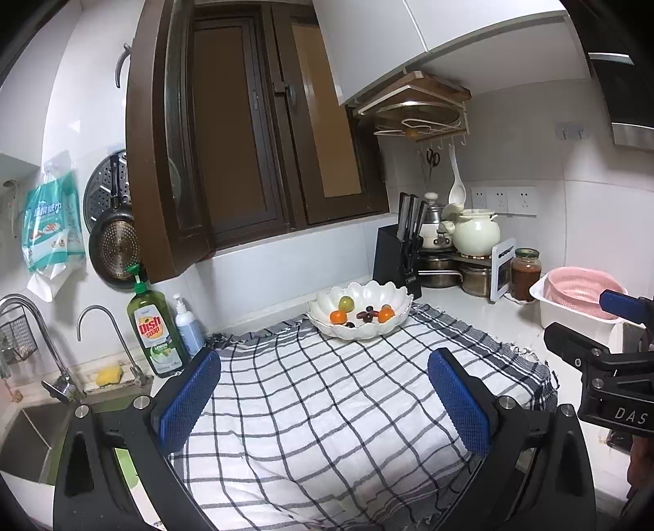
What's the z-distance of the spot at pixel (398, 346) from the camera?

539 millimeters from the camera.

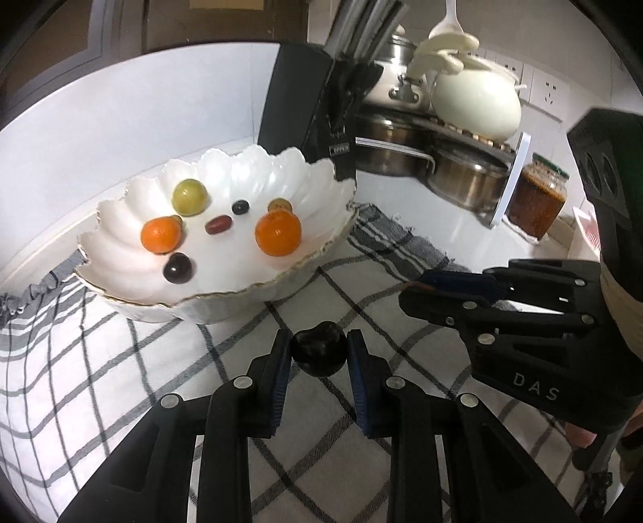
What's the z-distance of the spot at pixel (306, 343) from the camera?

114 millimeters from the camera.

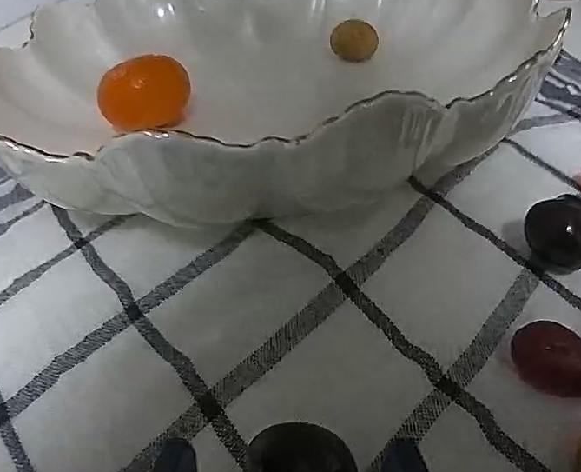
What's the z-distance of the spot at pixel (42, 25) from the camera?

278 millimeters from the camera.

